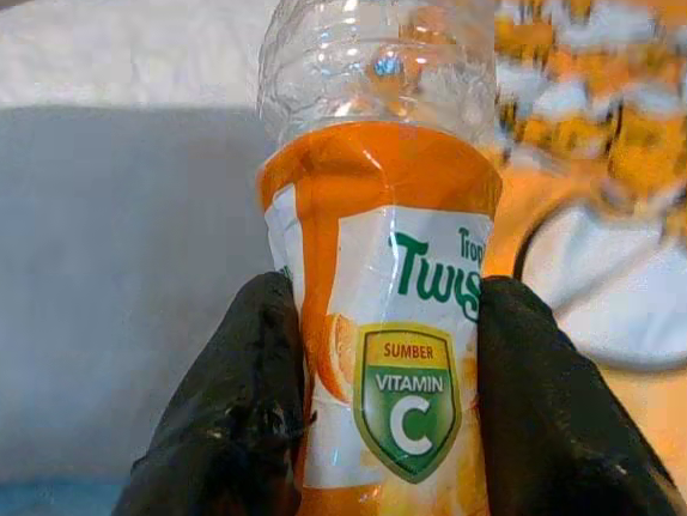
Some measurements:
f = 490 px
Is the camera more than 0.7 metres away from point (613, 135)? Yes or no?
No
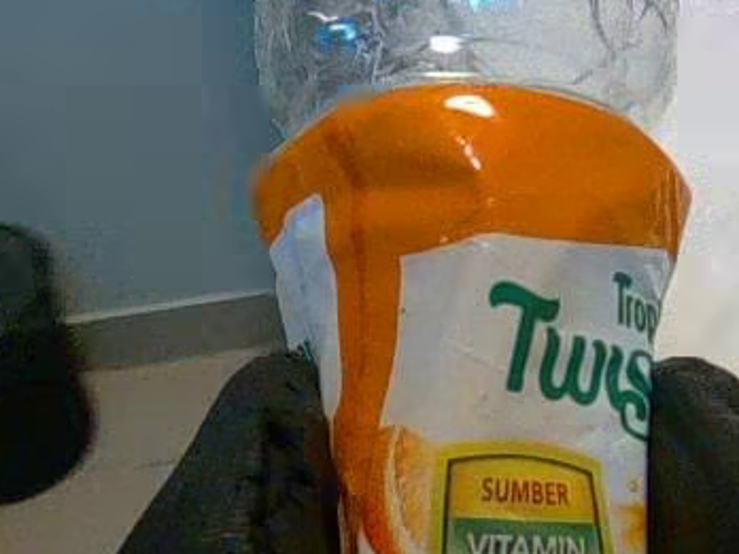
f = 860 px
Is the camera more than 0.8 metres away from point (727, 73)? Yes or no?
No
